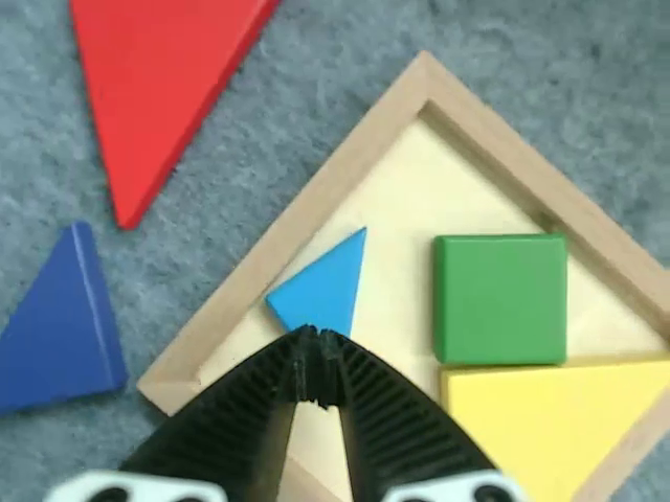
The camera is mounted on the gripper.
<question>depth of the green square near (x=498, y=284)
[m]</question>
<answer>The green square near (x=498, y=284) sits about 0.129 metres away.</answer>
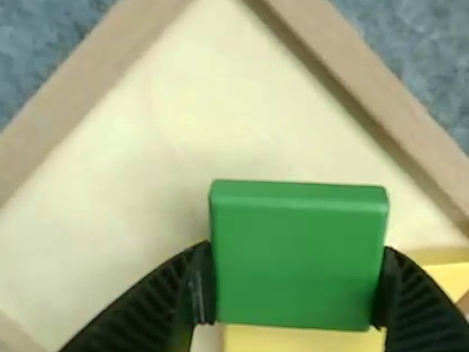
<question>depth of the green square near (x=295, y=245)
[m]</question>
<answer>The green square near (x=295, y=245) sits about 0.107 metres away.</answer>
